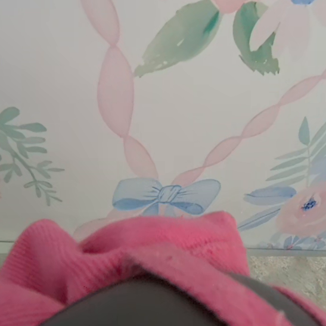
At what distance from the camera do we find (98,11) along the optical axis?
33.5cm

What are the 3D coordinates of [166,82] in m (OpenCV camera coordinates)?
(0.004, -0.072, 0.396)

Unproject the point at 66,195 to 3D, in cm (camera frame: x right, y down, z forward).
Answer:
(-10.6, 3.5, 44.8)

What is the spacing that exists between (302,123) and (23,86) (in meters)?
0.322

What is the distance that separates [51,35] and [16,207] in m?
0.186

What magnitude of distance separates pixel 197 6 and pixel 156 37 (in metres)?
0.043

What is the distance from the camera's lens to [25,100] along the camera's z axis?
1.195 feet

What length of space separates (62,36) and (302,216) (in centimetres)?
46.1

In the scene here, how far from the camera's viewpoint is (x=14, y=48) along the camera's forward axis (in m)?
0.334

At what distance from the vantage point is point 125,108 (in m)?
0.402

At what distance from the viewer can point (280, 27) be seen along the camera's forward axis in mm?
395

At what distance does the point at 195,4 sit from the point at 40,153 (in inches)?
7.72

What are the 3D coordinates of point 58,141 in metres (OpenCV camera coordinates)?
(-0.102, -0.018, 0.402)

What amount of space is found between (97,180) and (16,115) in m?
0.113

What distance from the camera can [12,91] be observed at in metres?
0.356

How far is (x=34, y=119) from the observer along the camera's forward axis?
14.92 inches

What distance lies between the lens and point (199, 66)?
0.395m

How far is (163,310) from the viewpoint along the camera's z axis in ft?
0.204
